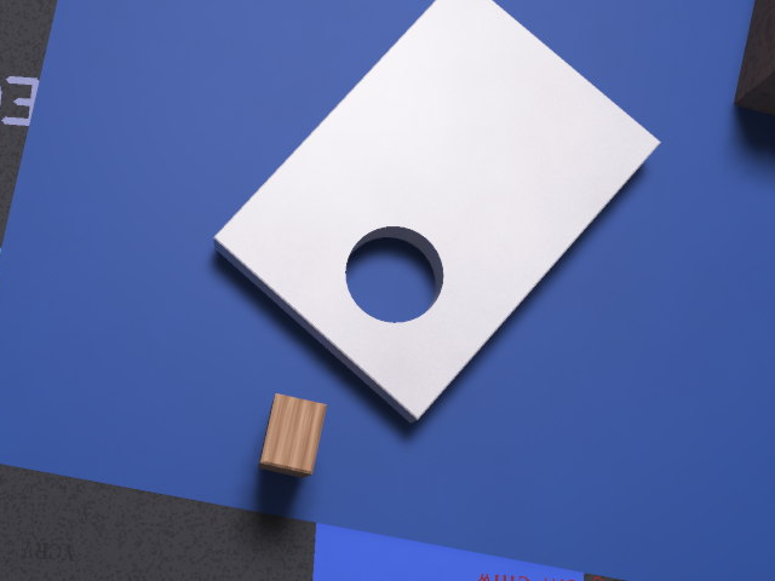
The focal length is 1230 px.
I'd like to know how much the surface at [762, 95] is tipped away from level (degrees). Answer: 90
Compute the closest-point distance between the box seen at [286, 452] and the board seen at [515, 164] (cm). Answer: 1.9
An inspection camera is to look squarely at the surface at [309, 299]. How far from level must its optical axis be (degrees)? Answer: 90
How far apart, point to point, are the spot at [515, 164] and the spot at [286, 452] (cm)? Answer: 12.7
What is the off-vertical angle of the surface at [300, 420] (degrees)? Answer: 90
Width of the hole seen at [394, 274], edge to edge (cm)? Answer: 3.2
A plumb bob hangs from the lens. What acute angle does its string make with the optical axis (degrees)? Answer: 12
